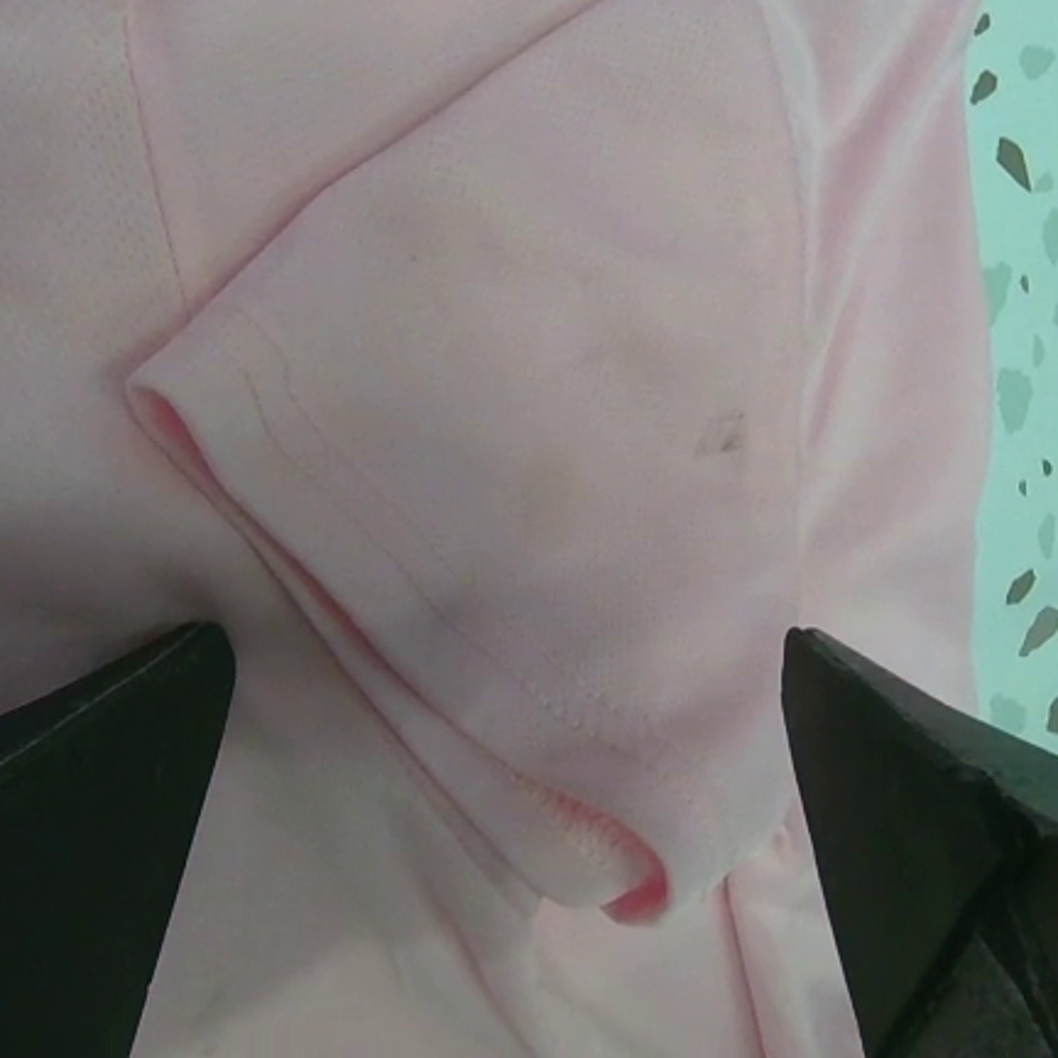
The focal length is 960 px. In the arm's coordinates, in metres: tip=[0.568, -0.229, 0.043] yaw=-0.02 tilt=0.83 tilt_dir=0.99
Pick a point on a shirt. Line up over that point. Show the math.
Shirt: at (491, 309)
Spot straight below the gripper: (470, 626)
Offset right in the image ≈ 0.004 m
Offset up in the image ≈ 0.051 m
Image right, in the arm's axes = (cos(yaw), sin(yaw)) = (cos(-0.02), sin(-0.02)) = (1.000, -0.020)
Image up, in the arm's axes = (-sin(yaw), cos(yaw)) = (0.020, 1.000)
Move = offset right × image right + offset up × image up = 0.004 × (1.000, -0.020) + 0.051 × (0.020, 1.000) = (0.005, 0.051) m
Target = tip + move = (0.568, -0.229) + (0.005, 0.051) = (0.573, -0.178) m
Length of the move = √(0.005² + 0.051²) = 0.051 m
Lined up before moving (within 0.02 m)? 0.051 ≥ 0.02, so no
